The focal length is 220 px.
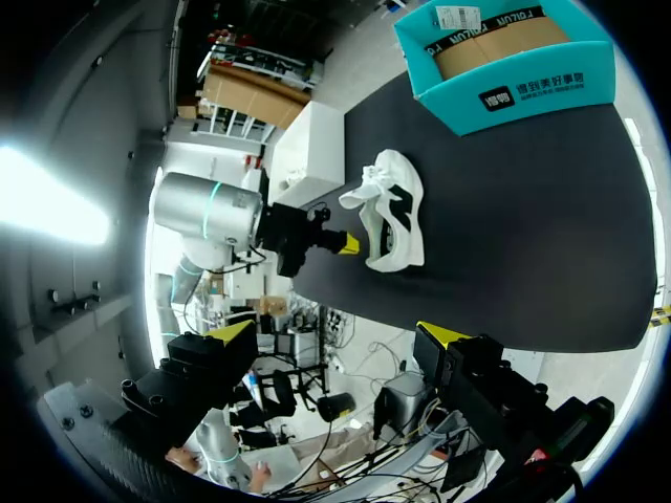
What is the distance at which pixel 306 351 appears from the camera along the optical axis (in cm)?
198.6

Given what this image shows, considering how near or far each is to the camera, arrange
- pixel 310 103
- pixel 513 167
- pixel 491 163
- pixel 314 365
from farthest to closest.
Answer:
pixel 314 365 → pixel 310 103 → pixel 491 163 → pixel 513 167

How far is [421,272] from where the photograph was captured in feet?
1.479

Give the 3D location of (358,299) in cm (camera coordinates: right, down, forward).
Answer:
(5.9, 14.7, 62.0)

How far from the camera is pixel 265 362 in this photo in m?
2.368

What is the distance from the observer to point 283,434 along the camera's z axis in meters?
3.091

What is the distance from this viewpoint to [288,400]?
1898mm

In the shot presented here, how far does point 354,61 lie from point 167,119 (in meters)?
4.349

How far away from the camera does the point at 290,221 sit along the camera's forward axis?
1.161 ft

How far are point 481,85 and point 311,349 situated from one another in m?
2.245

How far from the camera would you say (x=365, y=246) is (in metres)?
0.610

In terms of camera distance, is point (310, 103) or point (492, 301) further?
point (310, 103)

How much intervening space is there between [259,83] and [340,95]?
141.0 cm

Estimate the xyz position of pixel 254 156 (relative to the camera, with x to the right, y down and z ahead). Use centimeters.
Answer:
(-201.0, -220.0, 481.0)

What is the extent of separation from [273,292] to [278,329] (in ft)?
4.263

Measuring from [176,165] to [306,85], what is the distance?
3.437 metres

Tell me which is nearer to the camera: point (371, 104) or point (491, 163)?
point (491, 163)

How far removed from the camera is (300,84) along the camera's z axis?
286.1 centimetres

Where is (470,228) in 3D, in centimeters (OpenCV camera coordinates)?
(24.9, -3.5, 36.2)

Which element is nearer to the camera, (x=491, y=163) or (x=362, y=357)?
(x=491, y=163)

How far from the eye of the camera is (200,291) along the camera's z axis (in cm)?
144.9

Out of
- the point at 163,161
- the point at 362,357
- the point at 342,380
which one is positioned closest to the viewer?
the point at 362,357

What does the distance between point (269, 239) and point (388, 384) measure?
1.084 m
